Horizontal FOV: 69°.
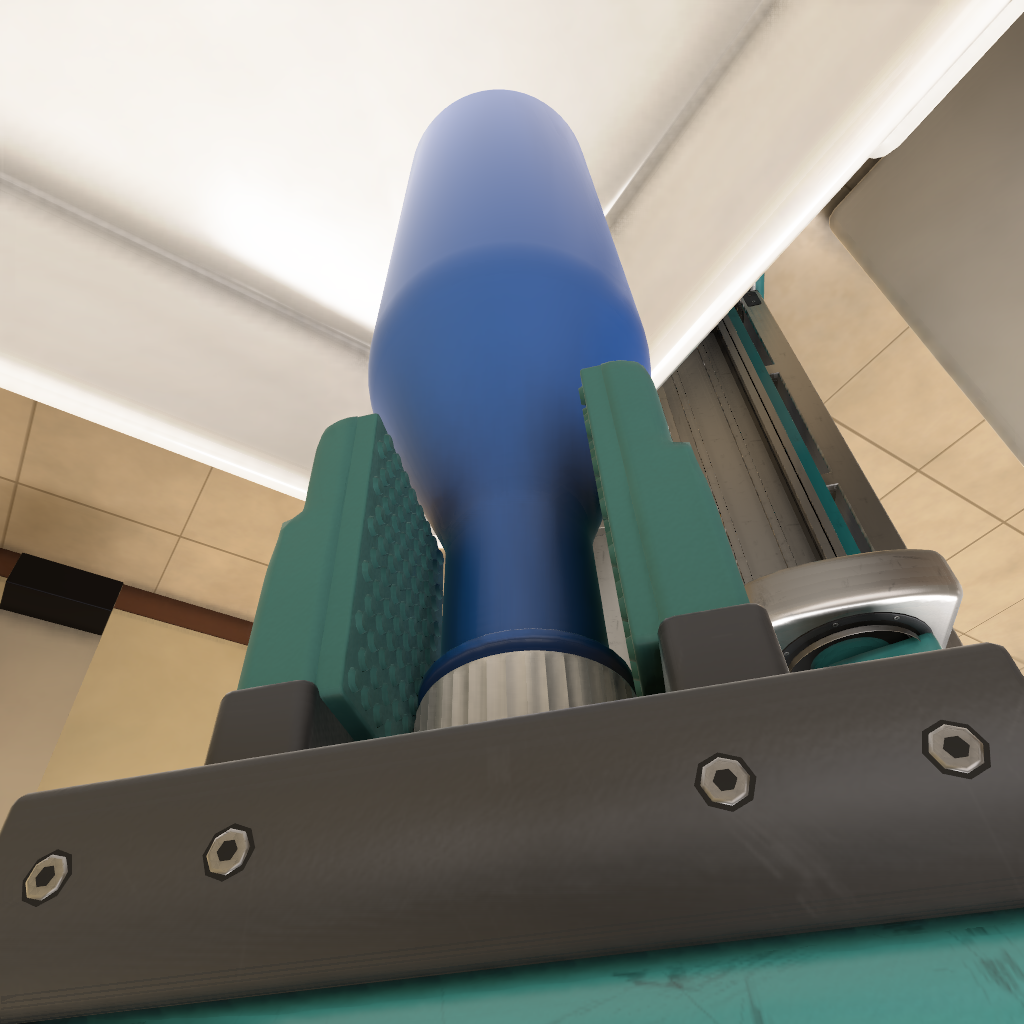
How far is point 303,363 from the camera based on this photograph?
519mm

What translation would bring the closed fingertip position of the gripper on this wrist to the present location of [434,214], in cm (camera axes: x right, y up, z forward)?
(-1.7, 6.5, 4.8)

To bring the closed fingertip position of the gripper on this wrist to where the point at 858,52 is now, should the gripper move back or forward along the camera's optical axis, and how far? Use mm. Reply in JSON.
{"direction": "forward", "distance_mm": 201}

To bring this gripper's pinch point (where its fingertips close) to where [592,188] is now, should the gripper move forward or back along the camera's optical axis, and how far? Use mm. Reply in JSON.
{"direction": "forward", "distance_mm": 89}

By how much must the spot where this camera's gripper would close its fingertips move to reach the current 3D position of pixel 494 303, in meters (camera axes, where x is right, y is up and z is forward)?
(-0.002, 0.034, 0.012)

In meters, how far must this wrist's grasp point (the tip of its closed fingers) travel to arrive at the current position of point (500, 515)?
0.01

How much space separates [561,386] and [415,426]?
0.03 metres

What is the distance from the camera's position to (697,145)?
43.7 centimetres

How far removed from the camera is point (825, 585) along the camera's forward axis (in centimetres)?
59.8

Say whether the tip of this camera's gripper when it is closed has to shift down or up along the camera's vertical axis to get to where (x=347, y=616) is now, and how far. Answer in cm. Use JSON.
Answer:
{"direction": "down", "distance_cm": 2.0}

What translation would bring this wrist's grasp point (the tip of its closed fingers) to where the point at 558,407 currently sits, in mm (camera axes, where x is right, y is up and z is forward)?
(10, 12, 3)

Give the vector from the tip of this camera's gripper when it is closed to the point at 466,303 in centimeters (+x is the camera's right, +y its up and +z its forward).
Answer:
(-0.7, 3.4, 1.3)

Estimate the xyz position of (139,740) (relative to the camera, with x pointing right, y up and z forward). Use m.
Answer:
(-0.911, -0.559, 1.808)

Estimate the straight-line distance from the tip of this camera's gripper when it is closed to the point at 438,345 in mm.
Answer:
31

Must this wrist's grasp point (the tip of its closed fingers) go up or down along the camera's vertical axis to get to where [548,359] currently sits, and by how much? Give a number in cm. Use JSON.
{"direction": "up", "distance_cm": 2.2}

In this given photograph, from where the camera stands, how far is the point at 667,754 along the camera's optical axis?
0.06m

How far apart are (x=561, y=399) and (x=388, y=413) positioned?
0.04m

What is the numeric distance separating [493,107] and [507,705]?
21.3cm

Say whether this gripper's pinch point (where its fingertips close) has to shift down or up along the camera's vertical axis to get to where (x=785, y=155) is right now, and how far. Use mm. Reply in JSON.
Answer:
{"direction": "up", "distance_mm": 164}

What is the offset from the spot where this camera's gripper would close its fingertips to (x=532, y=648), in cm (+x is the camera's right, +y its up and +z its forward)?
(0.4, -2.5, -3.3)
